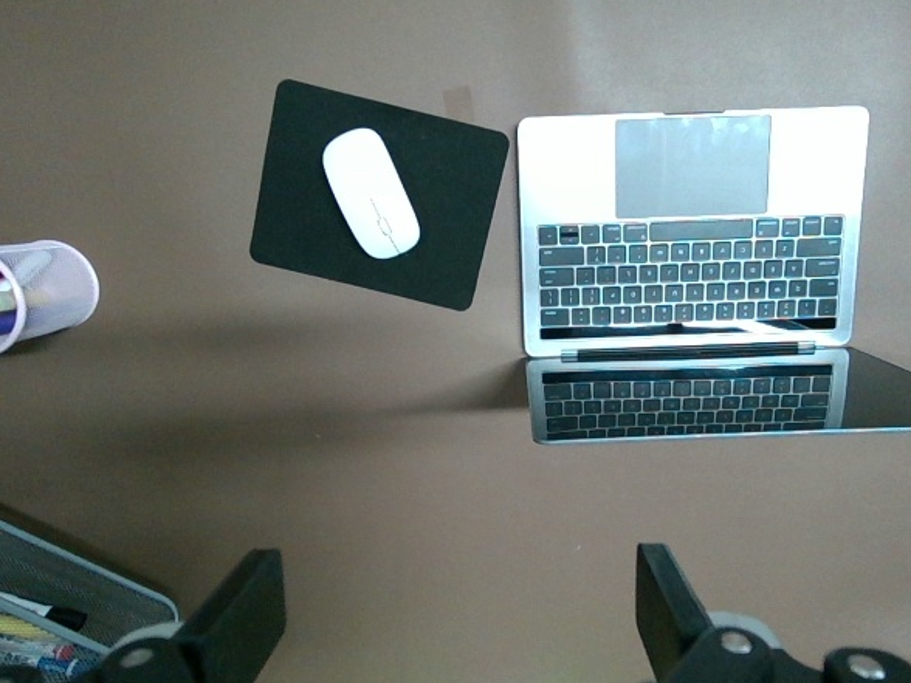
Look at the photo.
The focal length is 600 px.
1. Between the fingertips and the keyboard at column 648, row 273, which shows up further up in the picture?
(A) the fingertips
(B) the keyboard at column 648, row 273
(B) the keyboard at column 648, row 273
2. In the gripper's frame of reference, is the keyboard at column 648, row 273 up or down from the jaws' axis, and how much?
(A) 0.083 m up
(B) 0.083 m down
(A) 0.083 m up
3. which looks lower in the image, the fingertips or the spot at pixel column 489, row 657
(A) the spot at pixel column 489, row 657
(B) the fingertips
(A) the spot at pixel column 489, row 657
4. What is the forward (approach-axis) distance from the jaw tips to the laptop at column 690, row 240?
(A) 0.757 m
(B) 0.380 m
(B) 0.380 m
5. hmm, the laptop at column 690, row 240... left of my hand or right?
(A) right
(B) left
(A) right
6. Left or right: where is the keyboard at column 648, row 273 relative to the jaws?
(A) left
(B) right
(B) right
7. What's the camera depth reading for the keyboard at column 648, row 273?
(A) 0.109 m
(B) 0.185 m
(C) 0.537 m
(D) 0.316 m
(C) 0.537 m
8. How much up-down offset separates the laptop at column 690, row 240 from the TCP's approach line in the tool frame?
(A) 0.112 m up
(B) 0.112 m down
(A) 0.112 m up
